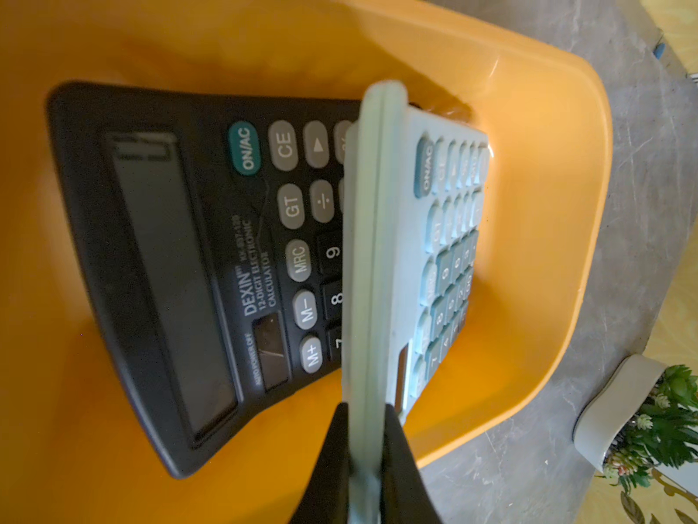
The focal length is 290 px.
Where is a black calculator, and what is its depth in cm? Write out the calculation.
Pixel: (202, 182)
Edge pixels: (179, 477), (204, 95)
Span in the image = √((204 - 179)² + (477 - 95)²) = 383 px
Real span ≈ 11.7 cm
Depth = focal length · real span / span in the image = 290 · 11.7 / 383 = 8.9 cm
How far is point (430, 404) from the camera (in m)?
0.154
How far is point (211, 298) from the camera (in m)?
0.101
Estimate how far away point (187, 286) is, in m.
0.094
